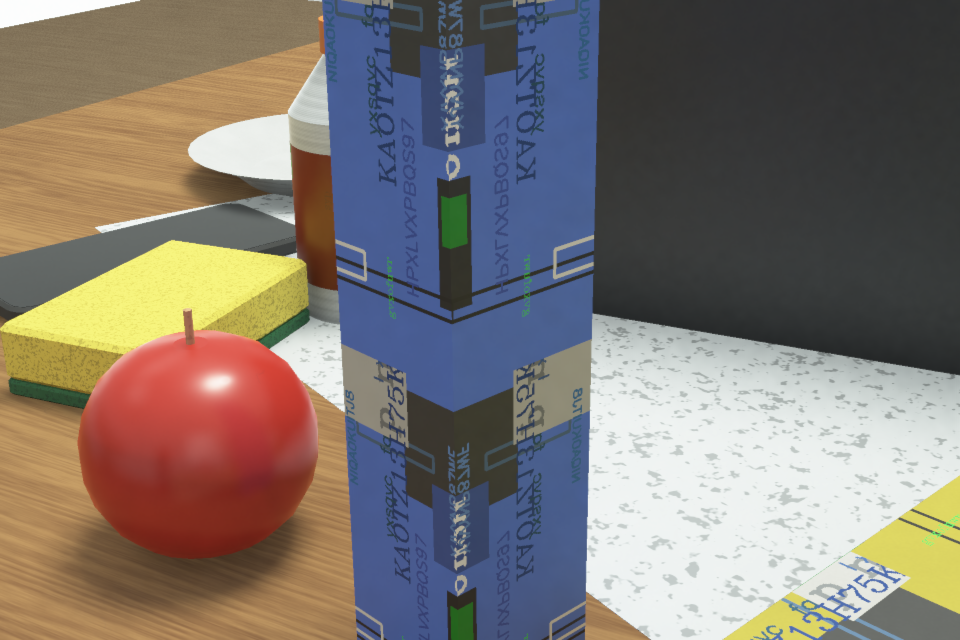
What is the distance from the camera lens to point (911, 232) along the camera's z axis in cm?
48.8

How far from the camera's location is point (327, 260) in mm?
542

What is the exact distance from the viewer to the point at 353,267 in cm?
29.7

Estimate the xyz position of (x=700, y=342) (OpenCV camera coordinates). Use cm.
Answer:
(8.8, 0.9, 53.0)

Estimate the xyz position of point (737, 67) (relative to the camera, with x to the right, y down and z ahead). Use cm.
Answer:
(9.6, -9.4, 49.6)

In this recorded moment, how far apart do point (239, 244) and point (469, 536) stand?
1.154 ft

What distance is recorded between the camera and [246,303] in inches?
19.93

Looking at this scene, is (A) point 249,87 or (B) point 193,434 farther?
(A) point 249,87

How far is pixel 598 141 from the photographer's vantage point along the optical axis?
53.1 centimetres

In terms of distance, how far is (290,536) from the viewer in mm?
398

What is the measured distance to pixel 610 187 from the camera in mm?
536

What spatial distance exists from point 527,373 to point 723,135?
0.786 feet

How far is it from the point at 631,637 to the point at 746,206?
217 millimetres

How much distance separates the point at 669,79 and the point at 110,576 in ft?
0.90

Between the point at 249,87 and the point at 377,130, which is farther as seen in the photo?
the point at 249,87

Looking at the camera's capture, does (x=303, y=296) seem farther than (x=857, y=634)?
Yes

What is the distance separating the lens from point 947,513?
1.080 feet
